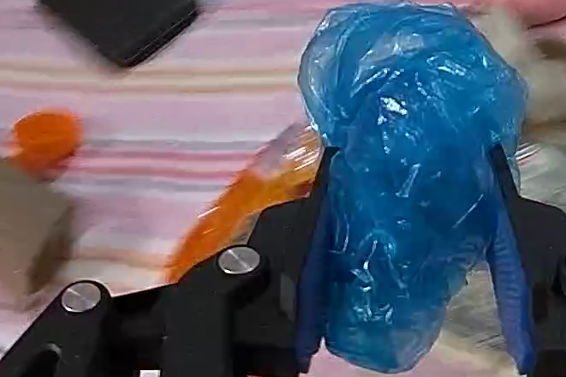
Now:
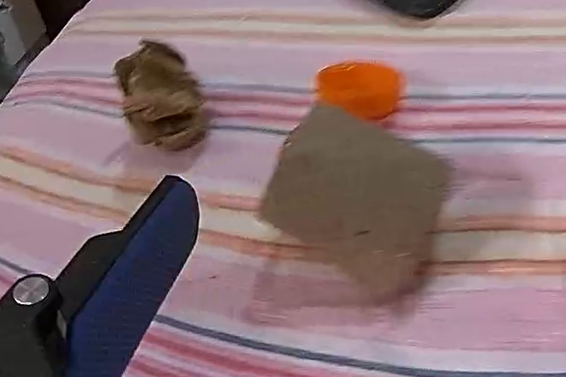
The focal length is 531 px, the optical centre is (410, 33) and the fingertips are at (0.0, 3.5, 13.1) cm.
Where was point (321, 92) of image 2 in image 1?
[18, 138]
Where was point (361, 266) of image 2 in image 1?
[5, 280]
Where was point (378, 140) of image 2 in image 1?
[12, 181]
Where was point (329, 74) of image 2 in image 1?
[23, 123]
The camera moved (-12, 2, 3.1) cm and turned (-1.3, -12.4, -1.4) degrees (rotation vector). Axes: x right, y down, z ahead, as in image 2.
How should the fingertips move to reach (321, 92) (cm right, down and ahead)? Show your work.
In image 1: (18, 138)
Lens distortion: too large to triangulate
Depth by eye ≈ 23.9 cm
Right of the camera = (x - centre x) × depth / focal length = (321 - 410) × 23.9 / 531 = -4.0 cm
Down from the camera = (y - centre y) × depth / focal length = (92 - 33) × 23.9 / 531 = 2.7 cm
From the fingertips = (right, down, depth) - fingertips = (-4.0, 2.7, 23.9) - (0.0, 3.5, 13.1) = (-4.0, -0.8, 10.8) cm
If I closed now, would that point be between the fingertips? no
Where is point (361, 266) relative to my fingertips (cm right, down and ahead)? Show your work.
In image 1: (5, 280)
Lens distortion: too large to triangulate
Depth by eye ≈ 16.0 cm
Right of the camera ≈ -1.6 cm
Down from the camera ≈ 7.6 cm
From the fingertips = (right, down, depth) - fingertips = (-1.6, 7.6, 16.0) - (0.0, 3.5, 13.1) = (-1.6, 4.1, 2.9) cm
If I closed now, would that point be between the fingertips? no
